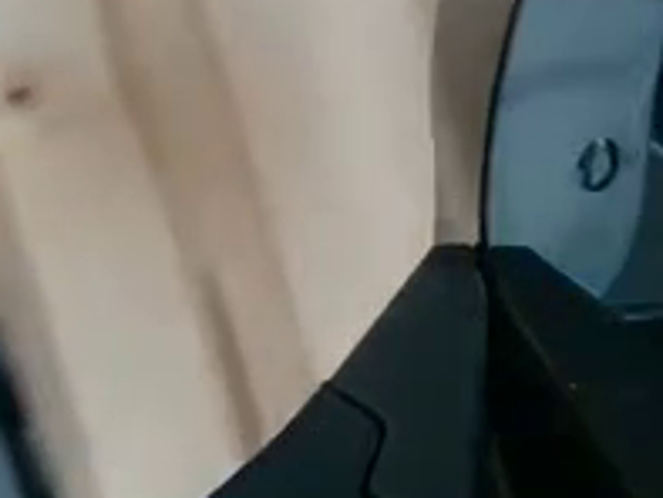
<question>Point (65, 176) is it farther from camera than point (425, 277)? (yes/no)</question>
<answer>Yes</answer>
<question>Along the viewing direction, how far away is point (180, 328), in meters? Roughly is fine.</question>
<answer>0.28</answer>
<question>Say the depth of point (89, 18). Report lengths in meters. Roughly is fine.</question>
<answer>0.26</answer>
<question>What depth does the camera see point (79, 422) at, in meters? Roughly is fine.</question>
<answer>0.28</answer>
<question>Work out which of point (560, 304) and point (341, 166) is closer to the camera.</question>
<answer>point (560, 304)</answer>
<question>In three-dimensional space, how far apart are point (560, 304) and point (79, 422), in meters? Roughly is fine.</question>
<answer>0.20</answer>
